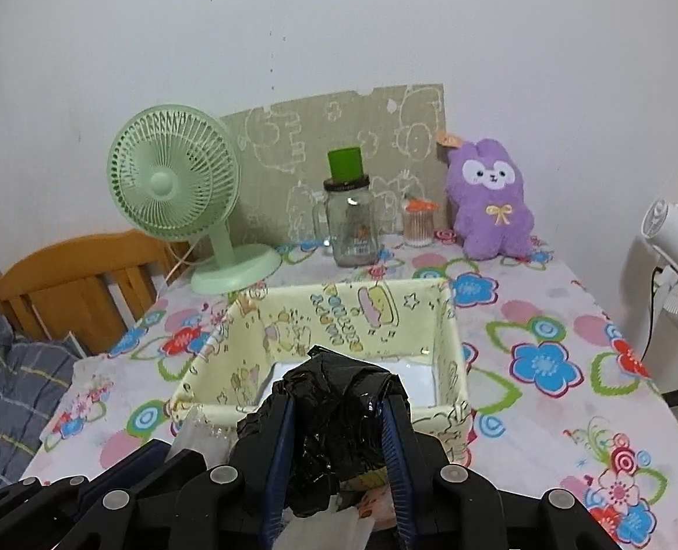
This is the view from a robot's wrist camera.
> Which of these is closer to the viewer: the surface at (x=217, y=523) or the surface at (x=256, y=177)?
The surface at (x=217, y=523) is the nearer one.
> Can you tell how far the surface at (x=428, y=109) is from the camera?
Roughly 58.4 centimeters.
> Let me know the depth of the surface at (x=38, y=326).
Roughly 90.1 centimeters from the viewpoint.
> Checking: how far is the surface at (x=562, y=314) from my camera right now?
Roughly 38.0 centimeters.
